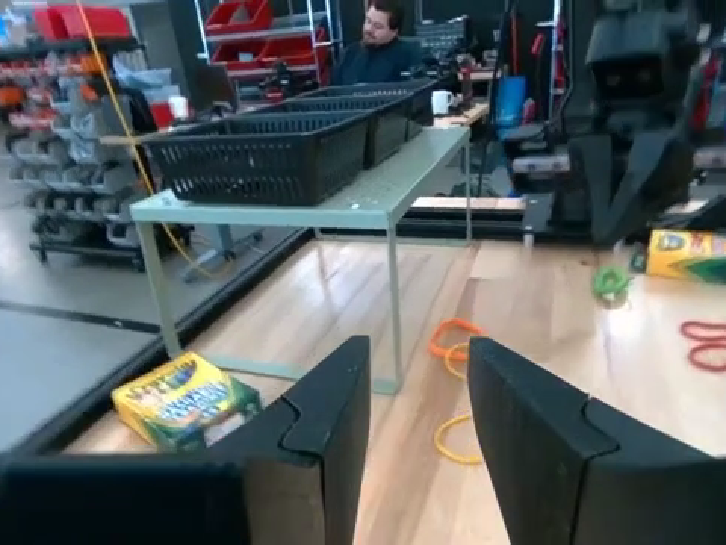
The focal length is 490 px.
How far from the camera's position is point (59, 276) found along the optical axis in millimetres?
2923

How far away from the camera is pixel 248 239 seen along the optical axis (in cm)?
311.8

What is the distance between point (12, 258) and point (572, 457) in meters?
3.954

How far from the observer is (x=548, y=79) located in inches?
133.21

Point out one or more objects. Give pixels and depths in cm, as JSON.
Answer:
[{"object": "stand", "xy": [395, 311], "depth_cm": 36.9}]

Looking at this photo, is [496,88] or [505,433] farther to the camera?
[496,88]

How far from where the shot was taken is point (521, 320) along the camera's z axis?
473 millimetres

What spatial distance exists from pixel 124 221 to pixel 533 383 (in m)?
3.018

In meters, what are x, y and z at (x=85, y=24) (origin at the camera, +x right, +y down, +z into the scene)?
(-1.325, -1.182, 2.369)

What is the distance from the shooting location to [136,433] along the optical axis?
1.251ft

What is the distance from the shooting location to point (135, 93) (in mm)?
2408

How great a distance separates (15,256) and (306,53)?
288.7cm

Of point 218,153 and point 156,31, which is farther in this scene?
point 156,31

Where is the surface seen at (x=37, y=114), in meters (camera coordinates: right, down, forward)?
(-1.807, -0.878, 2.757)

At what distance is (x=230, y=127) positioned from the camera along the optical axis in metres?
0.466

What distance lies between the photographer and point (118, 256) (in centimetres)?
282.9

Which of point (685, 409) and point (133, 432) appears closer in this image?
point (685, 409)

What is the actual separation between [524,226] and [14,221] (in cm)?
441.5
